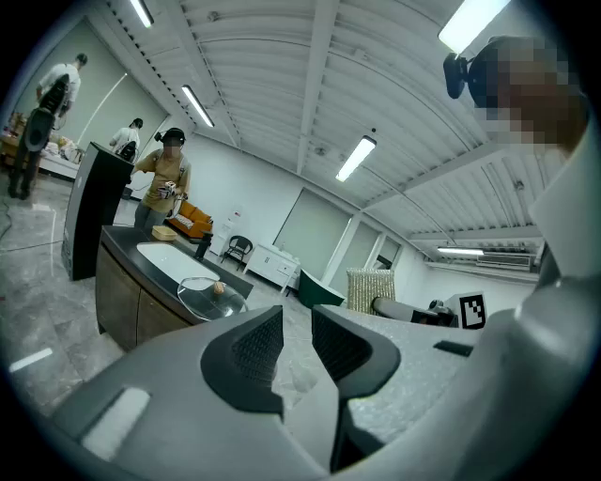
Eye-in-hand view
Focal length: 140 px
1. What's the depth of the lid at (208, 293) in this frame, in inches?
21.1 inches
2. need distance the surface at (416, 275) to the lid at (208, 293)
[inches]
216.6 inches
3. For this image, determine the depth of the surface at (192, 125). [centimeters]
318.4 centimeters
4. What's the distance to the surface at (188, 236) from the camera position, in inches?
118.8 inches
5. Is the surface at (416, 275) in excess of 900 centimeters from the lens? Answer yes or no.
no
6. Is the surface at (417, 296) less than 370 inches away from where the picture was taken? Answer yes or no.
yes
